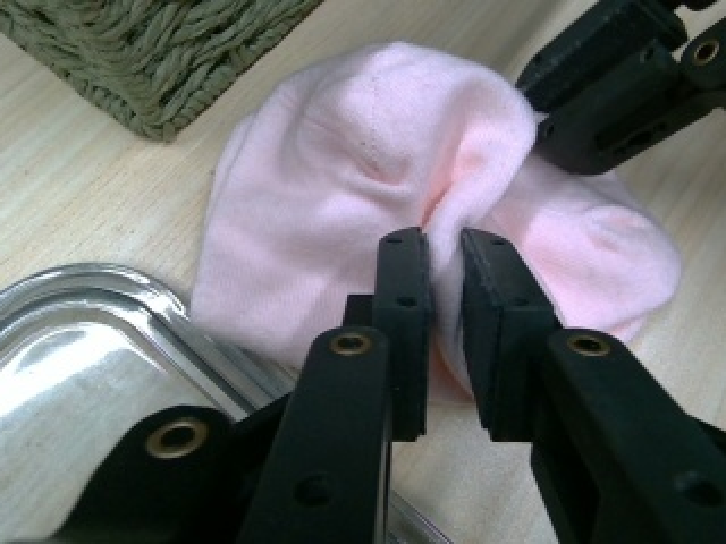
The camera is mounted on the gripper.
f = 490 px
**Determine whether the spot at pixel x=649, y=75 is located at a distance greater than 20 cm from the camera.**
No.

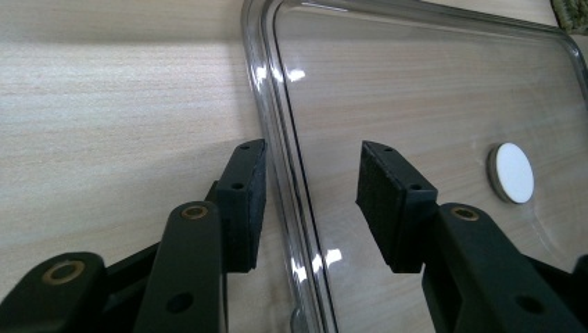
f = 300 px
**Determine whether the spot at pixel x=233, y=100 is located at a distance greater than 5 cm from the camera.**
Yes.

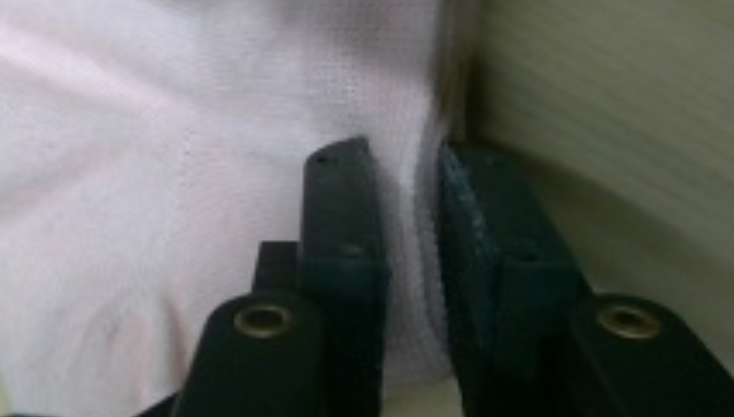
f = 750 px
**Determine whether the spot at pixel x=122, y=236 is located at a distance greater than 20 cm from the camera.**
No.

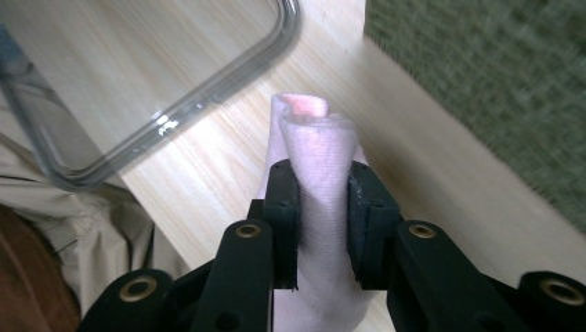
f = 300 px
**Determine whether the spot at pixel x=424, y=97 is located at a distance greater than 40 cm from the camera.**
No.

